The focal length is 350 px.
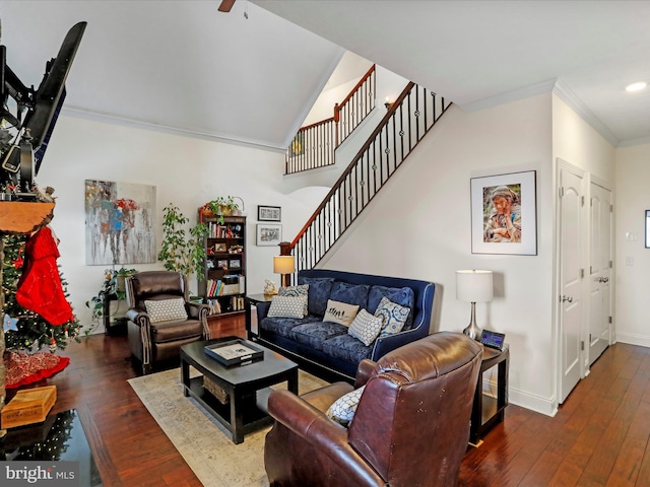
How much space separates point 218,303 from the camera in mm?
6191

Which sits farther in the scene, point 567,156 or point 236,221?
point 236,221

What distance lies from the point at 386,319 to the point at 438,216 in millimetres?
1183

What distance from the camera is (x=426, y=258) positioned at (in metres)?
3.74

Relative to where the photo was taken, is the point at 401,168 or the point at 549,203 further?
the point at 401,168

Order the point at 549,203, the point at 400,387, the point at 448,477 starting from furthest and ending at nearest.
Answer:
the point at 549,203 → the point at 448,477 → the point at 400,387

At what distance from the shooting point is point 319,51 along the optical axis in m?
5.54

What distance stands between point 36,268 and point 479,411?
294 centimetres

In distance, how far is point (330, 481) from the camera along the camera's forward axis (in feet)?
5.23

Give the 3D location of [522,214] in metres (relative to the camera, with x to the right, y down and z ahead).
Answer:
(1.68, -0.25, 3.02)

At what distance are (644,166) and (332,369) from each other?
4.69 m

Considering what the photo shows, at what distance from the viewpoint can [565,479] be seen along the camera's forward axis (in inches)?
84.0

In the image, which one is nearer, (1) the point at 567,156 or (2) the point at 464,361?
(2) the point at 464,361

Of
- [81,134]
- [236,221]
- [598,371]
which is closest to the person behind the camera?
[598,371]

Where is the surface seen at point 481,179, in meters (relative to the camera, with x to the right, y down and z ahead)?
(1.45, -0.59, 3.26)

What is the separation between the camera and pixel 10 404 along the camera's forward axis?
2100 millimetres

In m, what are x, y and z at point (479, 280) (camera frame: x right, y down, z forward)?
(1.29, 0.31, 2.94)

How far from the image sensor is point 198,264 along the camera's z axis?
608cm

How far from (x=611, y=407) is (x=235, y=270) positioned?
5431mm

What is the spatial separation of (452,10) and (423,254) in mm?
2319

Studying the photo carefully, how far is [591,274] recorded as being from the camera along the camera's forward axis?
12.5 feet

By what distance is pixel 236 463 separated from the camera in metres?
2.28

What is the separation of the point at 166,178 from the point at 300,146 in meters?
2.74
